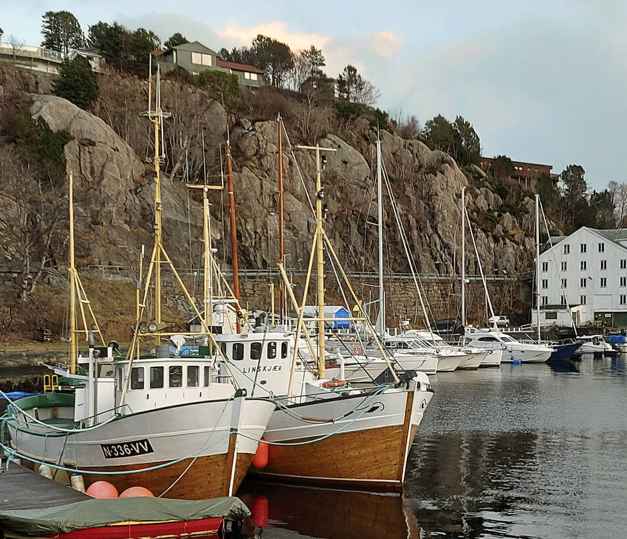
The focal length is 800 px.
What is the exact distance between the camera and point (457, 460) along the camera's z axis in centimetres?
2483

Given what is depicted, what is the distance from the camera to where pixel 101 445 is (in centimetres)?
1830

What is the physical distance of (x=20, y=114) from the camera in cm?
7401

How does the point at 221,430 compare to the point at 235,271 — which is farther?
the point at 235,271

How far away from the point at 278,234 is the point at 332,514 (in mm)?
59317

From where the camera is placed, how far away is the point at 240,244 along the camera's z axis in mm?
77657

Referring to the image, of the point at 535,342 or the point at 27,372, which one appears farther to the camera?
the point at 535,342

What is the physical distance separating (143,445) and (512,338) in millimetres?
57154

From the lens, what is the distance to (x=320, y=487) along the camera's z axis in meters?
21.1

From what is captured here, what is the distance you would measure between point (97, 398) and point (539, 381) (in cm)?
3742

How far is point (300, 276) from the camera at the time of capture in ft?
254

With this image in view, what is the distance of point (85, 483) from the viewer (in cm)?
1859

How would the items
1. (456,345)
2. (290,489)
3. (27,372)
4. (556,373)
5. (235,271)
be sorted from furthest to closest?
1. (456,345)
2. (556,373)
3. (27,372)
4. (235,271)
5. (290,489)

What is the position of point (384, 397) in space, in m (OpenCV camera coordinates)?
(1.79, 3.22, 20.01)

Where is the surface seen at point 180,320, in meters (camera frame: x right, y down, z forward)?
(-10.24, 3.91, 61.16)

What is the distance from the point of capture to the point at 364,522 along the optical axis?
17.6 metres

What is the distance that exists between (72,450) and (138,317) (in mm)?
3705

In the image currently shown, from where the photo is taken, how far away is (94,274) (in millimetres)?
61473

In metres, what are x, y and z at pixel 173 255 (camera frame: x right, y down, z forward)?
(-12.05, -1.17, 68.57)

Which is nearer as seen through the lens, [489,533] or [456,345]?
[489,533]

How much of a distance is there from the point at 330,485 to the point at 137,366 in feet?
20.2

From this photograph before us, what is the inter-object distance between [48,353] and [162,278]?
18.0 meters

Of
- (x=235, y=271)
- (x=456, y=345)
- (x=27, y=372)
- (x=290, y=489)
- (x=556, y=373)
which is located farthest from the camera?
(x=456, y=345)
